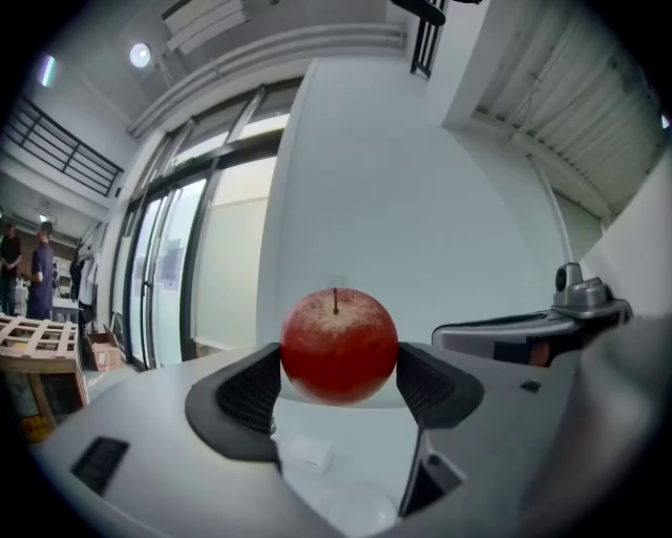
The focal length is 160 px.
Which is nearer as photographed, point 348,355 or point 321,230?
point 348,355

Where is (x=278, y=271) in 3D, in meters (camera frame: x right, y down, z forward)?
(-0.277, 0.021, 0.714)

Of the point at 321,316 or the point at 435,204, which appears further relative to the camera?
the point at 435,204

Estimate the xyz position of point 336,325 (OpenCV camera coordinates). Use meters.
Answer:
(-0.001, 0.028, 0.074)

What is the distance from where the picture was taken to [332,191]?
77.7cm

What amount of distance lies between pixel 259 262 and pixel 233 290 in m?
0.576

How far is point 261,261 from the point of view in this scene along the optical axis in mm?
708

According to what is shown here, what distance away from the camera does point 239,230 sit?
1.147 meters

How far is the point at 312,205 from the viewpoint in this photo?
76.9cm

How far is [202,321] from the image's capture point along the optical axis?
3.400ft

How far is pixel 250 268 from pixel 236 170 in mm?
1088

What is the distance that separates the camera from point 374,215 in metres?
0.735

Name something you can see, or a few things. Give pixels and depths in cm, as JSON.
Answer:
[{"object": "apple", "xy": [338, 347], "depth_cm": 6.5}]

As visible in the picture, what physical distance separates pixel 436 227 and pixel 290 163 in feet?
2.942

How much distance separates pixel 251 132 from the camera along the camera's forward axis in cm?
143.5

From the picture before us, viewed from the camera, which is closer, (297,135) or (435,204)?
(435,204)

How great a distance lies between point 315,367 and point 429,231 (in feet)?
2.663

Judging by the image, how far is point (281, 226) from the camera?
75.6cm
